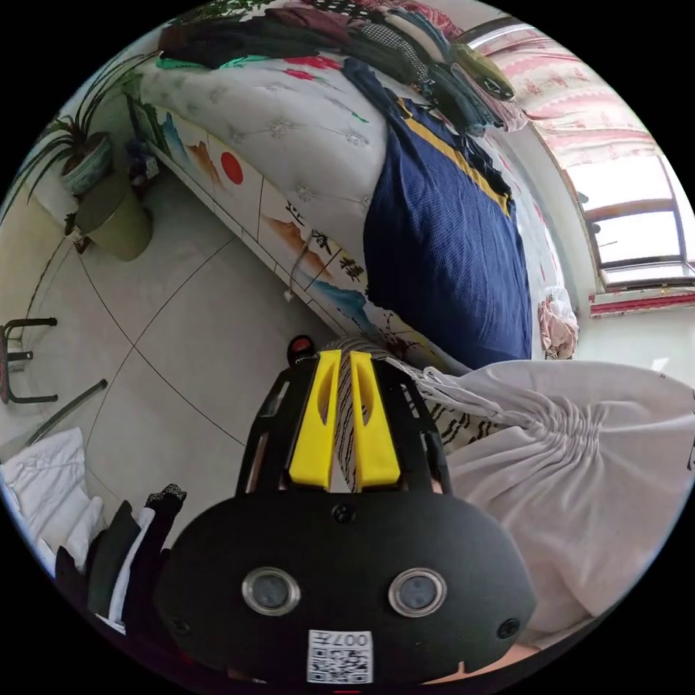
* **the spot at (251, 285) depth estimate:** 34.2 inches
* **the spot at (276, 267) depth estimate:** 24.5 inches
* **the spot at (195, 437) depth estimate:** 26.1 inches
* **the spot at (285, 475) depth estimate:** 2.4 inches
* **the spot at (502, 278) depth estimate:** 14.2 inches
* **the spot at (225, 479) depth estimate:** 26.9 inches
